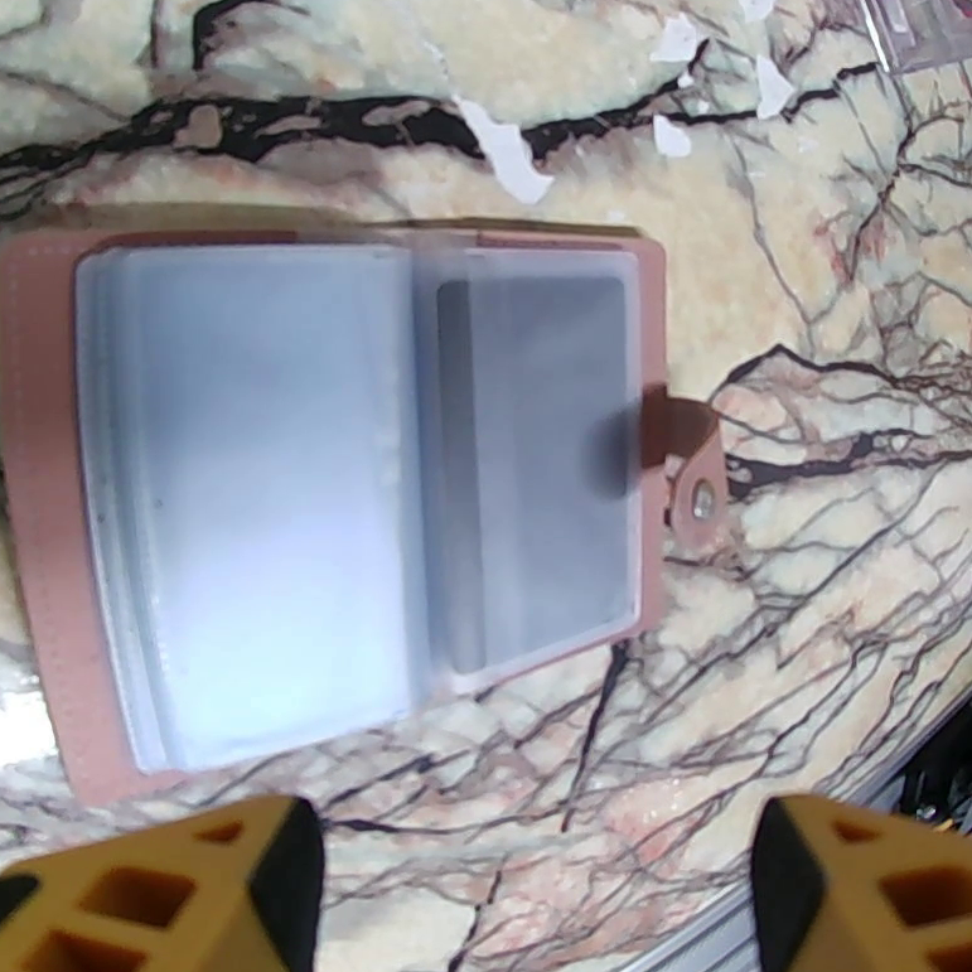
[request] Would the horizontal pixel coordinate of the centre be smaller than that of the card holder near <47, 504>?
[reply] no
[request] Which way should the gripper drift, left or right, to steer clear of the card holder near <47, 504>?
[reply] right
